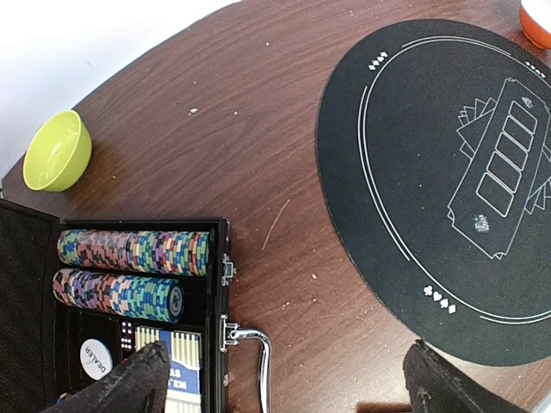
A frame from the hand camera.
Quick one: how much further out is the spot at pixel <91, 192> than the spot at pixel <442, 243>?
Roughly 59 millimeters.

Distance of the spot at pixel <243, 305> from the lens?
Roughly 258 millimeters.

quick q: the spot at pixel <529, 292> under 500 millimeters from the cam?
Yes.

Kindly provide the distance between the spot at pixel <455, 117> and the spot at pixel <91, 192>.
Roughly 454 millimeters.

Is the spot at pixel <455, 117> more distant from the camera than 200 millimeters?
Yes.

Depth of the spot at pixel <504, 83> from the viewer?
Roughly 296 millimeters.

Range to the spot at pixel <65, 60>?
Roughly 307 millimeters.

